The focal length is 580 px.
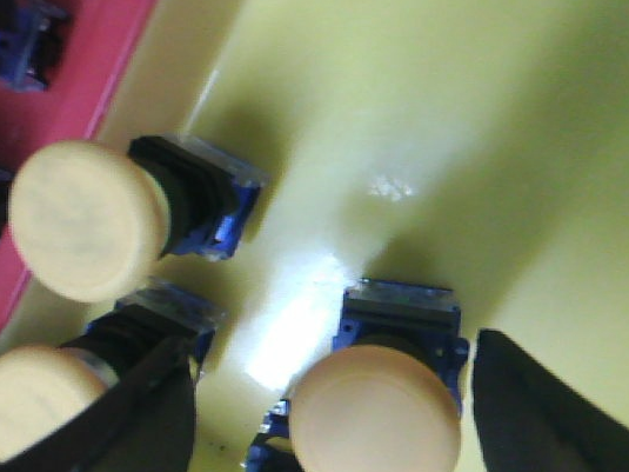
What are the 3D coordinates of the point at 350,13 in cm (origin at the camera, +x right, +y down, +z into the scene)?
(1.2, -7.2, 18.7)

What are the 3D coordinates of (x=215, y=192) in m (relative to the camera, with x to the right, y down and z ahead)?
(-0.030, -0.013, 0.174)

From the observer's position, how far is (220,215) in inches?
6.95

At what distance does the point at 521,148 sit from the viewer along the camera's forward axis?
18.2 centimetres

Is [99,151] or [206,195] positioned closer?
[99,151]

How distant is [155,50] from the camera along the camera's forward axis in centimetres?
18.1

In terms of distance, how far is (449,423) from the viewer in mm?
122

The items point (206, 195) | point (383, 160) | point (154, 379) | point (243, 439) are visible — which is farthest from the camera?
point (243, 439)

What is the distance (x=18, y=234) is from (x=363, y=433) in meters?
0.094

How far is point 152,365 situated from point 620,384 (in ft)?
0.513

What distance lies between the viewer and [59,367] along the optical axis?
0.487 feet

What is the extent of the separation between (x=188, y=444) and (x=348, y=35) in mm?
135

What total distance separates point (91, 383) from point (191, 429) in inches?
1.97

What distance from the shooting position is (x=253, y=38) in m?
0.196

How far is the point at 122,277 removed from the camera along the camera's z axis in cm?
13.7

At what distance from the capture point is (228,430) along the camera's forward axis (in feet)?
0.740

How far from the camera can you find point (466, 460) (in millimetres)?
204

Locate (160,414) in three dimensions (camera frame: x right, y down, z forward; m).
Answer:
(-0.025, 0.029, 0.095)

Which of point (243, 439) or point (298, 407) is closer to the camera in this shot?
point (298, 407)

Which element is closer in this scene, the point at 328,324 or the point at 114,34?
the point at 114,34

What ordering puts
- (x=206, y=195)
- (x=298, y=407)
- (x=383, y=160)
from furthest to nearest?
(x=383, y=160), (x=206, y=195), (x=298, y=407)

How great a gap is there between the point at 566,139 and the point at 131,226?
13.1 cm

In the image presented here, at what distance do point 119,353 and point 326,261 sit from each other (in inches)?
2.90
